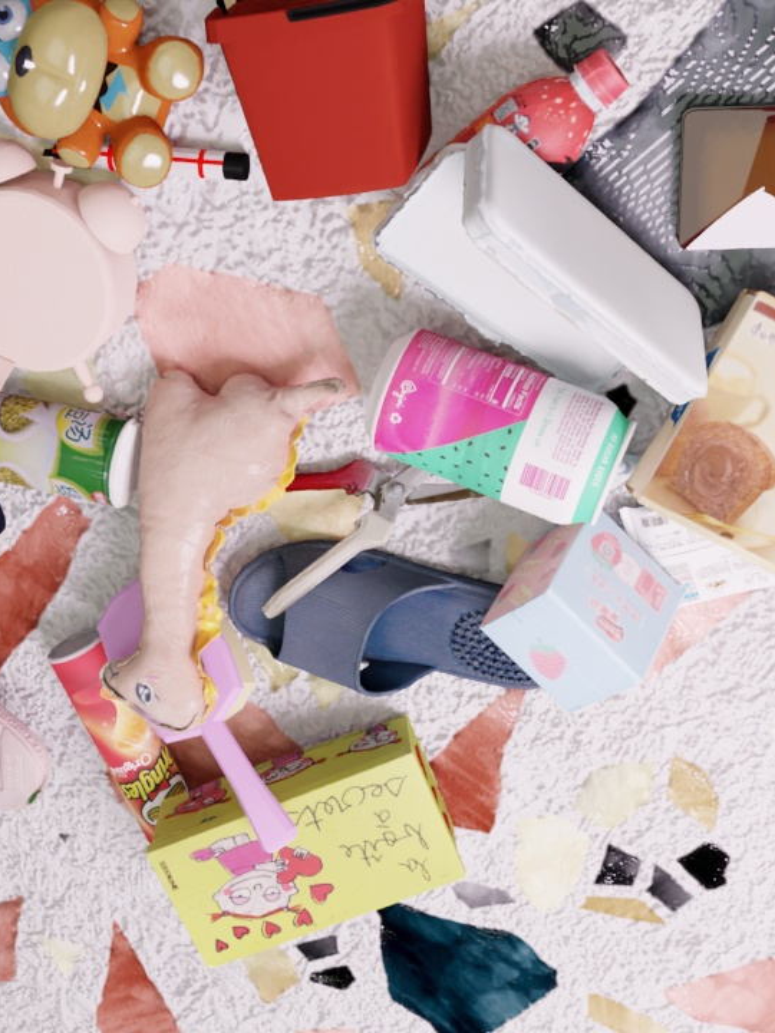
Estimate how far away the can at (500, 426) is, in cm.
87.3
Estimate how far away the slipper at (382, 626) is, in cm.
96.7
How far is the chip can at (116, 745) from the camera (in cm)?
107.9
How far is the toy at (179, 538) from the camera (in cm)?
93.9
